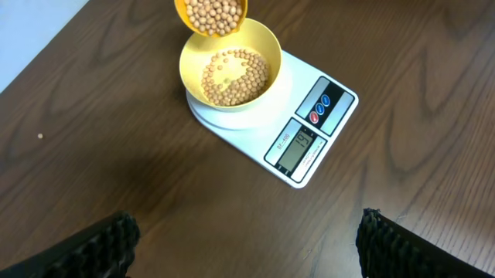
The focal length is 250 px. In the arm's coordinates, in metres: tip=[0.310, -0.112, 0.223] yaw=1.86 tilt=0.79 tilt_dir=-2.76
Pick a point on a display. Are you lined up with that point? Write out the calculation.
Display: pixel (295, 150)
Spot straight below the gripper: (266, 225)
Gap right in the image ≈ 0.039 m
Gap up in the image ≈ 0.089 m
Image right, in the arm's axes = (cos(yaw), sin(yaw)) = (cos(1.86), sin(1.86)) = (-0.285, 0.958)
Image up, in the arm's axes = (-sin(yaw), cos(yaw)) = (-0.958, -0.285)
Move = gap right * image right + gap up * image up = 0.039 * (-0.285, 0.958) + 0.089 * (-0.958, -0.285) = (-0.096, 0.012) m
Target = tip + move = (0.310, -0.112) + (-0.096, 0.012) = (0.214, -0.100) m
Length of the move = sqrt((-0.096)^2 + 0.012^2) = 0.097 m
Lined up (within 0.02 m)? 0.097 >= 0.02, so no
